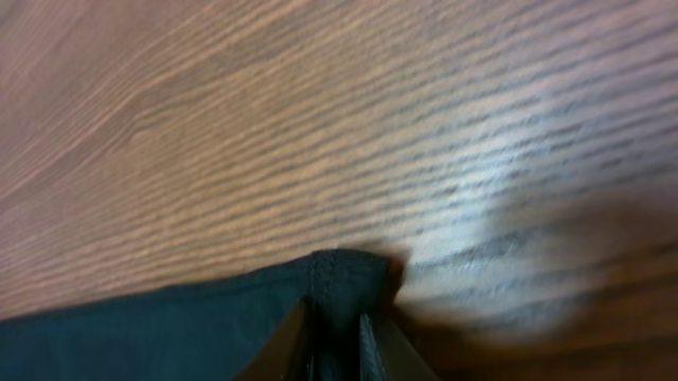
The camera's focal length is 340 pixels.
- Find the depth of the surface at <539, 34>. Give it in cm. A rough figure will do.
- Looks like 8 centimeters.
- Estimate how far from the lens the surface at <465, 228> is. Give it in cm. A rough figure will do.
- The surface at <465, 228> sits about 9 centimeters away.
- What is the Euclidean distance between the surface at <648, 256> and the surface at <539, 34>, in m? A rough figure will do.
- I'd say 0.06 meters.
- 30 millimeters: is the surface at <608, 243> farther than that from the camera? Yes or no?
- yes
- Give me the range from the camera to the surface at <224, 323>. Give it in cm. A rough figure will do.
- The camera is 13 centimeters from the surface at <224, 323>.
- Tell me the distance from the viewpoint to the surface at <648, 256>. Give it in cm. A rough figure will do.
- Looks like 7 centimeters.
